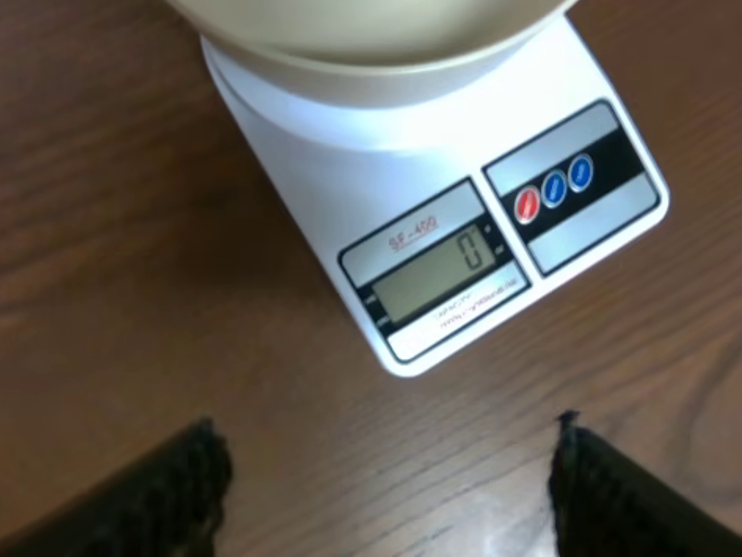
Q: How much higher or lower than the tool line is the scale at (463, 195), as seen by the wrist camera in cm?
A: Up by 0.7 cm
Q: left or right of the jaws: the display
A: Right
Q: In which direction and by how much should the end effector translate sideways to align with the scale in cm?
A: Right by 3.0 cm
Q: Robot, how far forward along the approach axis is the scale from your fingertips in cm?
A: 13.9 cm
